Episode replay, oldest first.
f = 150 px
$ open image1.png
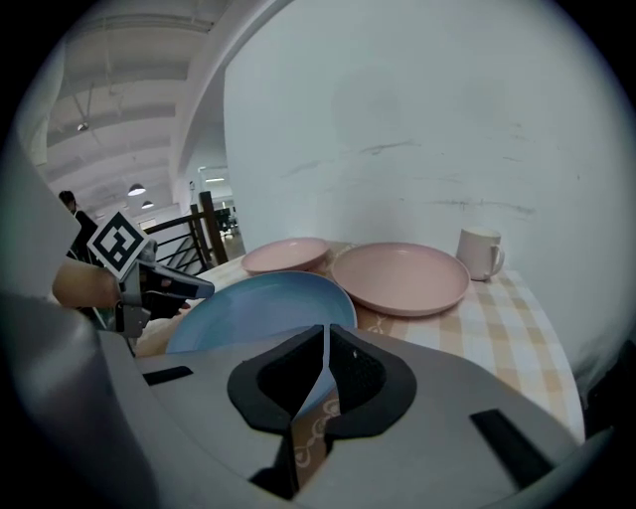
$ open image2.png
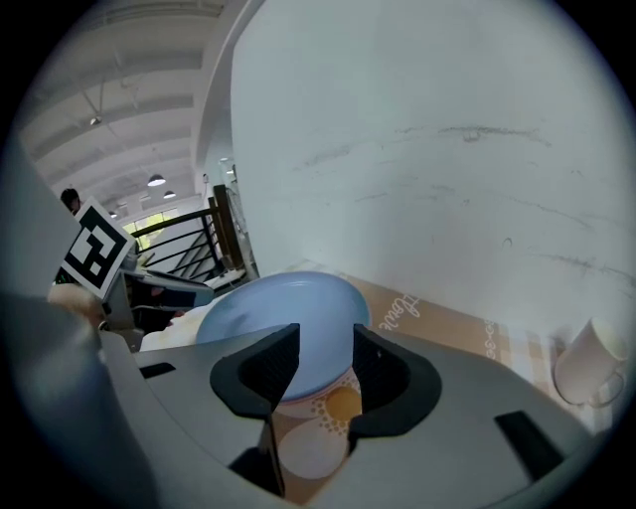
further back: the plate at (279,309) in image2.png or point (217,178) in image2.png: point (217,178) in image2.png
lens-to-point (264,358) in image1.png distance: 2.4in
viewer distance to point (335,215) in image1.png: 19.8in
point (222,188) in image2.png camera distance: 60.8in
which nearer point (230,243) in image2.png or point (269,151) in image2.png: point (269,151) in image2.png
